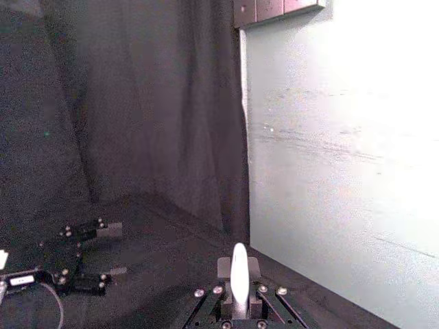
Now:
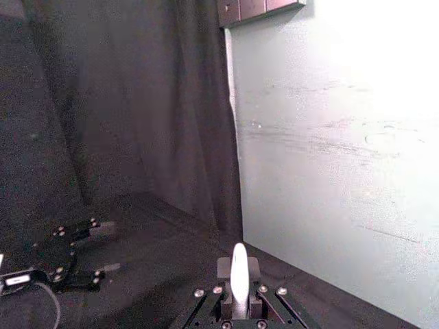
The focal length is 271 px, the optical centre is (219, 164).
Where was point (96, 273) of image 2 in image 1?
[102, 277]
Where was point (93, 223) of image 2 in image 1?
[101, 224]
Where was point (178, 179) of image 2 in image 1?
[186, 180]
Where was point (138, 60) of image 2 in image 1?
[151, 59]
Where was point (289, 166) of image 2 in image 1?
[301, 171]
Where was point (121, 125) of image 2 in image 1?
[131, 125]
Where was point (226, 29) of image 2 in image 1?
[241, 30]
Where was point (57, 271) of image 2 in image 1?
[63, 272]
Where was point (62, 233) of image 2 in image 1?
[68, 233]
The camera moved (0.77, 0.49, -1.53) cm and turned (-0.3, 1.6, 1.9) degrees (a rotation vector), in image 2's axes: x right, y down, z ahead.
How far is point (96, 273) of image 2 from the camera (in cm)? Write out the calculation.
Same point in image 1: (102, 277)
Lens distortion: small
Corrected for the turn = (102, 277) rotated by (0.3, -1.6, -1.9) degrees = (97, 281)
Disparity in y = 281 − 273 = 8 px, too small to triangulate
Depth ≈ 32.1 cm
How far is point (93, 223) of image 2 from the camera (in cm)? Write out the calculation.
Same point in image 1: (101, 224)
Lens distortion: small
Corrected for the turn = (101, 224) rotated by (0.3, -1.6, -1.9) degrees = (94, 227)
Disparity in y = 227 − 223 = 4 px, too small to triangulate
Depth ≈ 39.1 cm
